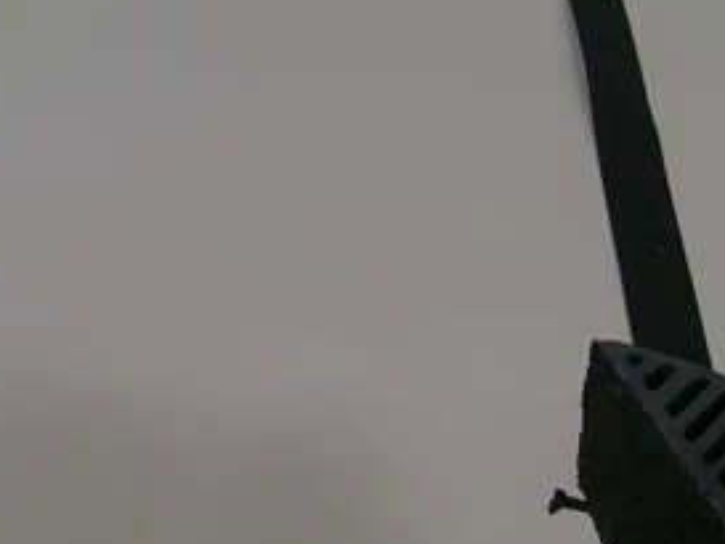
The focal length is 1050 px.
* **front-most of pixel (651, 134), pixel (330, 481):** pixel (330, 481)
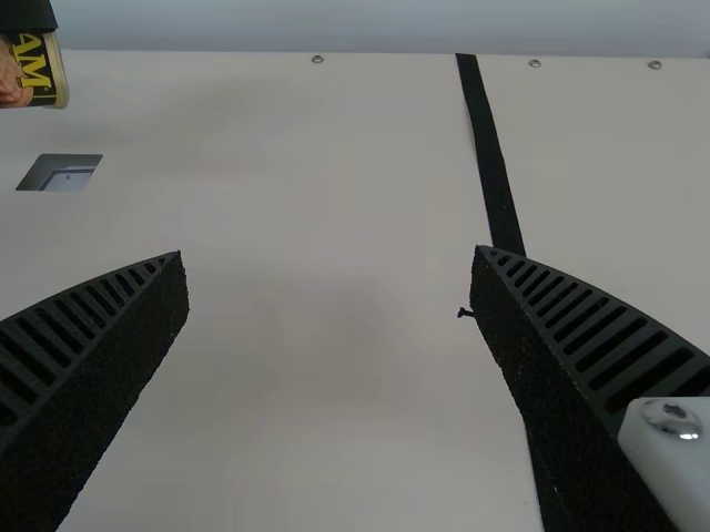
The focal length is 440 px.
* **front-most of pixel (582, 442), pixel (428, 78):** pixel (582, 442)
